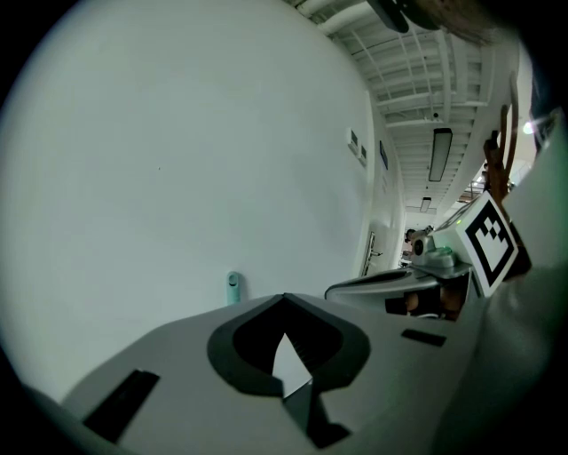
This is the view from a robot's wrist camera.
What's farther from the viewpoint: pixel (316, 194) or pixel (270, 251)?

pixel (316, 194)

Of pixel (266, 150) and pixel (337, 228), which has the smaller depth?

pixel (266, 150)

What distance is there between pixel (266, 150) and pixel (390, 259), in cm? No need to be exact. Just the number.

217

Determine whether pixel (251, 126) or pixel (390, 259) is closer to the camera.

pixel (251, 126)

Is pixel (293, 196) nearer than 39 centimeters to the camera or not? True or false?

true

How far from pixel (270, 251) is pixel (251, 126), in cm? No need to be exact. Just the number.

24

